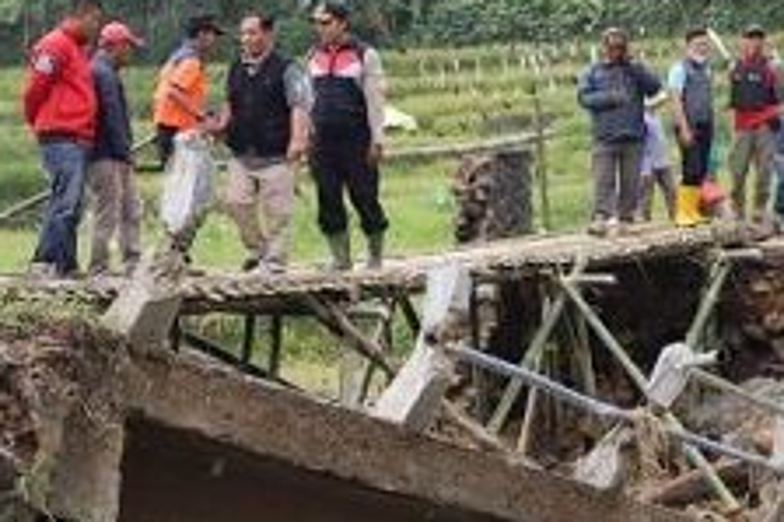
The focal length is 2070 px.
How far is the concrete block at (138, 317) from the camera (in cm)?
794.5
